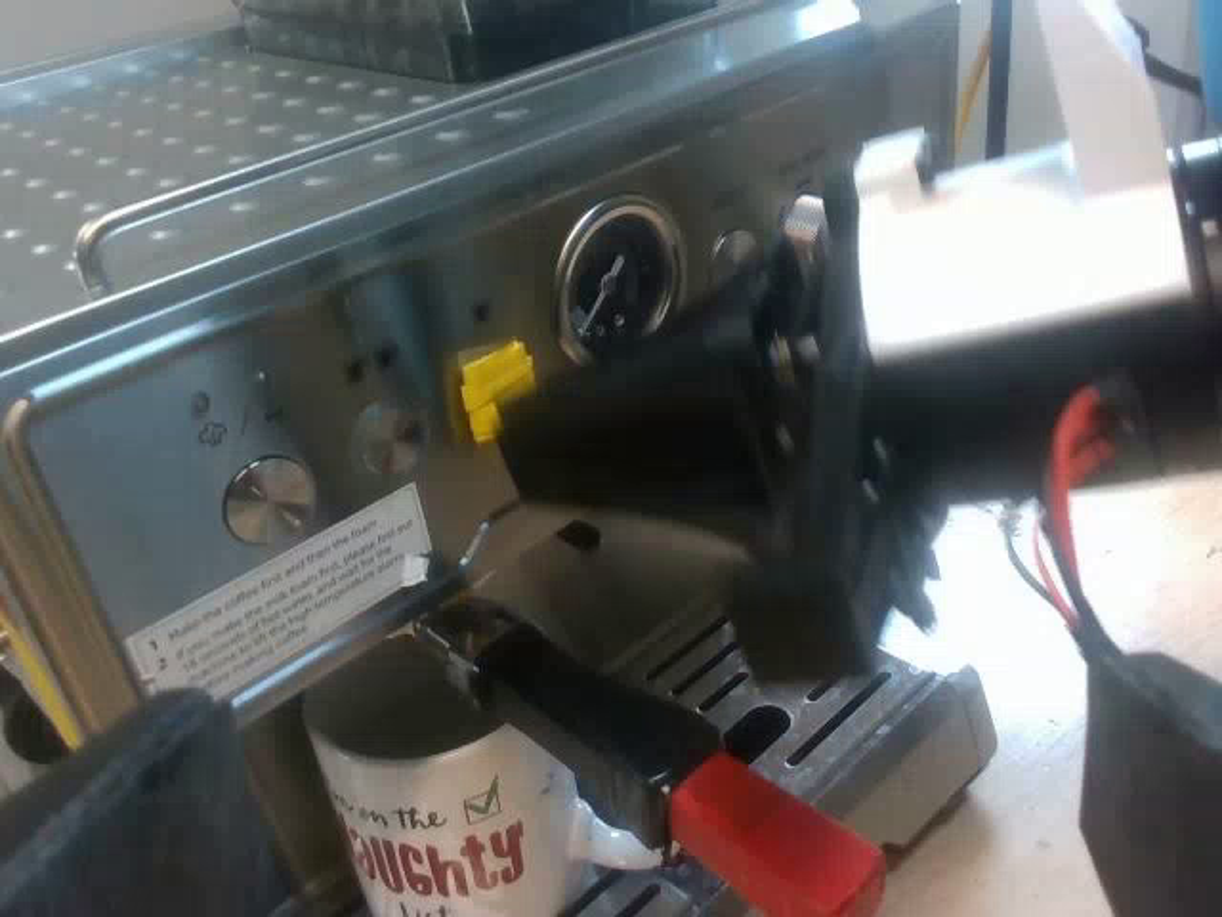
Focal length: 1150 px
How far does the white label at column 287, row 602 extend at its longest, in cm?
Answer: About 6.7 cm
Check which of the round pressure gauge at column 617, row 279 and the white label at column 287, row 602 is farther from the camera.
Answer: The round pressure gauge
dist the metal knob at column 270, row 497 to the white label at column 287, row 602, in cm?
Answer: About 2.5 cm
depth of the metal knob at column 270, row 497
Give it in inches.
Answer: About 9.3 in
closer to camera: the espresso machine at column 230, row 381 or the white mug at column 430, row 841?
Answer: The espresso machine
